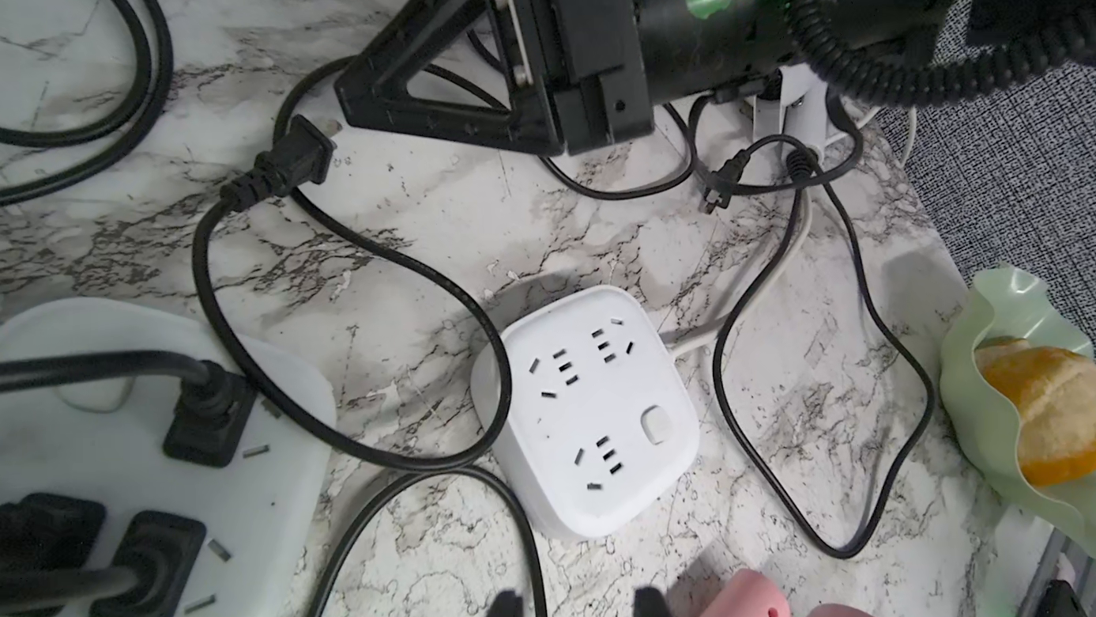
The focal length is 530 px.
in camera coordinates (x right, y down, z forward), what is the position of the black plug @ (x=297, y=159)? use centimeters. (-11.0, -5.8, 21.4)
